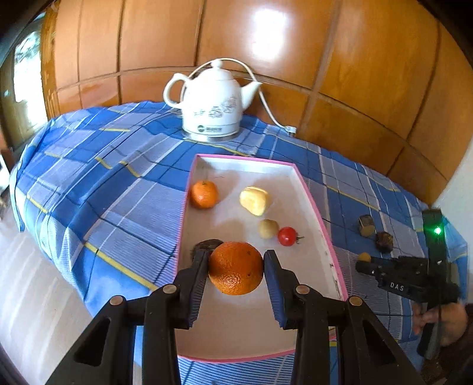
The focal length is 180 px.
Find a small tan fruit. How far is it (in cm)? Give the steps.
Pixel: (268, 227)
Opposite edges: (258, 228), (279, 228)
Span in pixels = 279 - 258 = 21 px
True span ≈ 2.8 cm
Distance from the camera = focal length * true span / span in pixels = 180 * 2.8 / 21 = 24.0 cm
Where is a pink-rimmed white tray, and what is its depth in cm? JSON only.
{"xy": [233, 328], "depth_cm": 15.8}
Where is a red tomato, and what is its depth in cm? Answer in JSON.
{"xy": [288, 235], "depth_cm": 22.3}
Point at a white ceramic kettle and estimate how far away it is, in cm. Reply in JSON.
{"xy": [214, 103], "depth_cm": 34.9}
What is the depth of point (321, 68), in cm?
36.9
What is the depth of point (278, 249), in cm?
23.3
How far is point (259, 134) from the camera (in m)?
0.489
